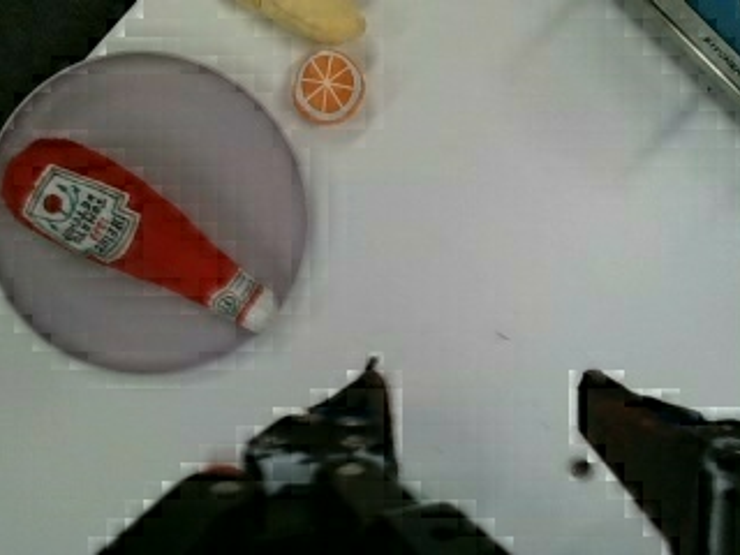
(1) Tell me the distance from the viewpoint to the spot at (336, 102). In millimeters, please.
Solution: Approximately 560 mm.
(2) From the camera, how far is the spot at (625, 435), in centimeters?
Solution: Maybe 15.1 cm.
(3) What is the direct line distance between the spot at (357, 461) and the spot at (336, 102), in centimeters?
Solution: About 47.8 cm.
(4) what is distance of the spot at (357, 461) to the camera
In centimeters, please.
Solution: 11.2 cm.
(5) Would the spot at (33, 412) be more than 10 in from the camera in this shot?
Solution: yes
